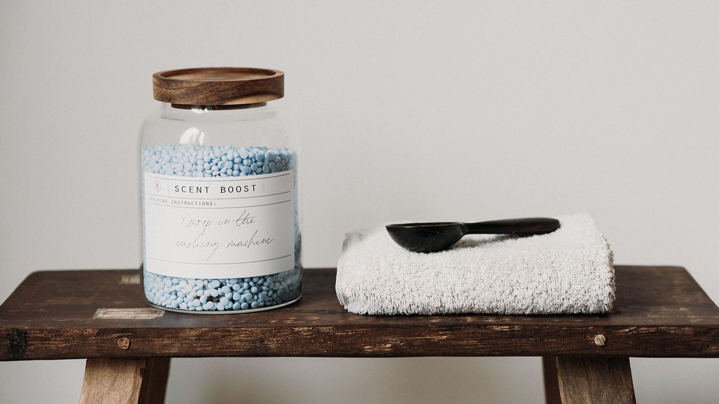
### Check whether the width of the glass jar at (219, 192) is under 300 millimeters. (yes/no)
yes

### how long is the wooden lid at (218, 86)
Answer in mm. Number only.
121

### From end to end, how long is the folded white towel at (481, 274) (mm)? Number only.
255

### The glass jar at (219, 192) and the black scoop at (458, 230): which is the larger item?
glass jar

